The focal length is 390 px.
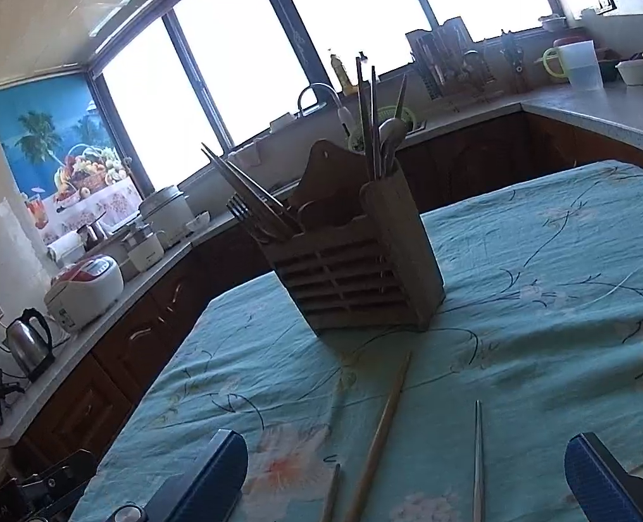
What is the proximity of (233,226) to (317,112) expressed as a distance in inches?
28.31

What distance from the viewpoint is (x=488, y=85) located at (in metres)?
1.44

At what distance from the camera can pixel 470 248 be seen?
428 mm

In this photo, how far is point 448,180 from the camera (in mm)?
1296

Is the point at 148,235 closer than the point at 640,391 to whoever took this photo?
No

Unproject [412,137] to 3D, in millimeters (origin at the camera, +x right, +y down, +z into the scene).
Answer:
(295, -430, 1267)

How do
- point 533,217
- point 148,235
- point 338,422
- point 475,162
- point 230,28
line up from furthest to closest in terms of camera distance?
point 230,28 → point 148,235 → point 475,162 → point 533,217 → point 338,422

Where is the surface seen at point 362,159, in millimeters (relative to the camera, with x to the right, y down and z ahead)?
(36, -95, 354)

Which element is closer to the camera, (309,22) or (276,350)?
(276,350)

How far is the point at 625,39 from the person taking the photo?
3.201 ft

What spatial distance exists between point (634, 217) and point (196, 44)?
7.873 feet

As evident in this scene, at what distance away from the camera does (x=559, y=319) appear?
0.25m

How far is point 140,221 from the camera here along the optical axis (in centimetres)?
192.6

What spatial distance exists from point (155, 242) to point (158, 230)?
191 millimetres

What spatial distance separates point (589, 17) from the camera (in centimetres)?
119.4

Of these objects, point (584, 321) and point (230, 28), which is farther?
point (230, 28)

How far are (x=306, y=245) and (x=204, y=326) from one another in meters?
0.38

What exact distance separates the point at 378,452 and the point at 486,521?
92 millimetres

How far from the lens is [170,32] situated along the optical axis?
78.13 inches

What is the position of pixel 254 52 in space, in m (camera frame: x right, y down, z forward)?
(-0.428, -1.184, 1.971)

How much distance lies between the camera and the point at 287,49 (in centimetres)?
192.4

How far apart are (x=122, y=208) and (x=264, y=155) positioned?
1.00 meters

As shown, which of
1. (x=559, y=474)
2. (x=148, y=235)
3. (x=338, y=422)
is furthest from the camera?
(x=148, y=235)
